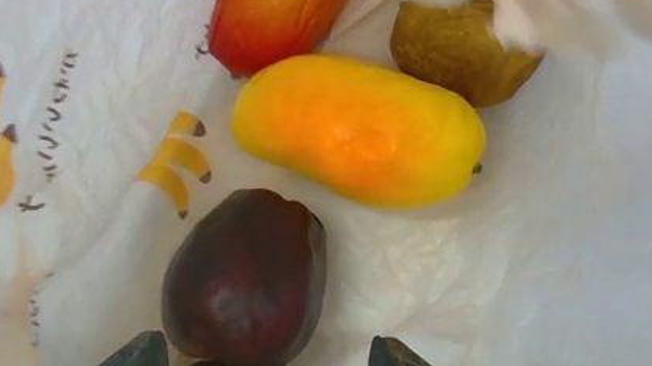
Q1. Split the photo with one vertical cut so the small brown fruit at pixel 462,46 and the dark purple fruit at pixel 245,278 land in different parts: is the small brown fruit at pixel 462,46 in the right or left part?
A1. right

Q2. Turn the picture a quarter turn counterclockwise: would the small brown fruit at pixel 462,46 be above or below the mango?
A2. above

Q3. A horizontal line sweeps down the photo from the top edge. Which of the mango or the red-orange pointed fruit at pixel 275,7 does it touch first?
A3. the red-orange pointed fruit

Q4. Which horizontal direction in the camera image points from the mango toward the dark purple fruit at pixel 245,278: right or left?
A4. left

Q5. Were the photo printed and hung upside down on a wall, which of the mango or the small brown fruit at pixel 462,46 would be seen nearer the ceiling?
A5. the mango

